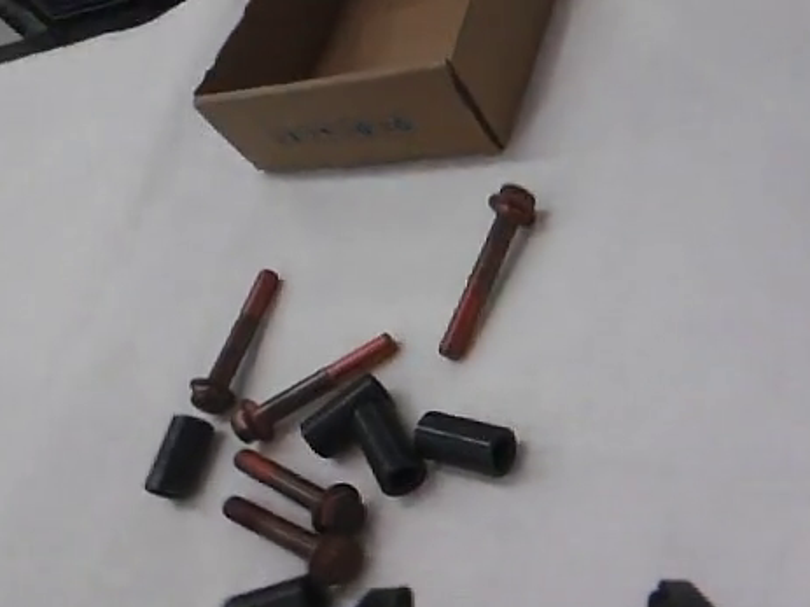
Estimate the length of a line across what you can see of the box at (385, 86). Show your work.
True size ≈ 14.8 cm
Edge pixels: (200, 86), (527, 86)
Size in the image = 527 - 200 = 327 px
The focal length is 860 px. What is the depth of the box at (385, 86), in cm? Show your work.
Depth = focal length * true size / size in the image = 860 * 14.8 / 327 = 38.9 cm
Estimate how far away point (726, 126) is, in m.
0.317
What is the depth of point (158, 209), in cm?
43.7
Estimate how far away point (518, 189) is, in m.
0.329
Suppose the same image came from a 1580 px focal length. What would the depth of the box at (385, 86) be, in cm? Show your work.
Depth = focal length * true size / size in the image = 1580 * 14.8 / 327 = 71.5 cm
